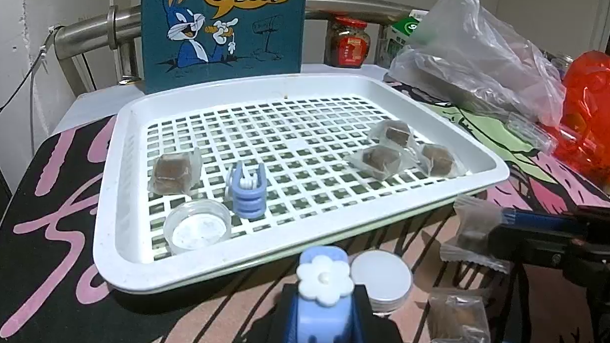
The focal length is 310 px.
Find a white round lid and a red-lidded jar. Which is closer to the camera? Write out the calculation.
White round lid: at (381, 279), depth ≈ 16.4 cm
Red-lidded jar: at (346, 42), depth ≈ 51.5 cm
Depths: 16.4 < 51.5
Closer to the camera: white round lid
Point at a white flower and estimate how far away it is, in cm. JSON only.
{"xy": [324, 280], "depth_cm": 11.1}
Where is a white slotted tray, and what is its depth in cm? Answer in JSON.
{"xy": [130, 266], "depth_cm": 12.1}
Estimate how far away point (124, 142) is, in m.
0.202
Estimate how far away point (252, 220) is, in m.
0.186
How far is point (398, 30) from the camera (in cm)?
51.8
